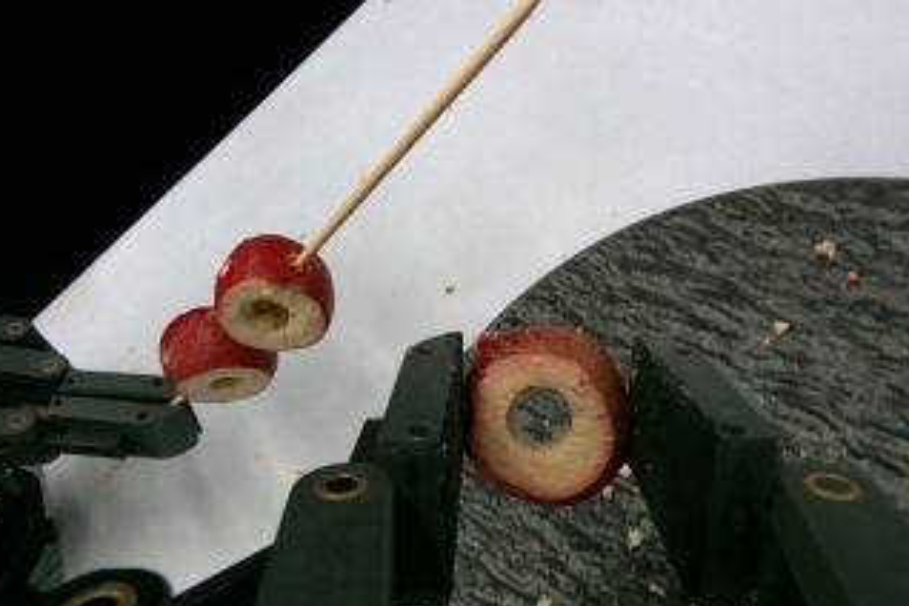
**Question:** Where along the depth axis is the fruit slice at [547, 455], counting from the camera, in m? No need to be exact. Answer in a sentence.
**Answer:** The camera is separated from the fruit slice at [547, 455] by 0.10 m.

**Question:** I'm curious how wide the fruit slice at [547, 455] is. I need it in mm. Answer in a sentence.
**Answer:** Side to side, the width of the fruit slice at [547, 455] is about 25 mm.

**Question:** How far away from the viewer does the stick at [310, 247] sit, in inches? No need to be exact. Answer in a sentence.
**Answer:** Along the camera's viewing axis, the stick at [310, 247] is 6 in out.

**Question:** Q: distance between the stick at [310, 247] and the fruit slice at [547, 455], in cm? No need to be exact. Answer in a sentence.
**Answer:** The distance from the stick at [310, 247] to the fruit slice at [547, 455] is 9 cm.

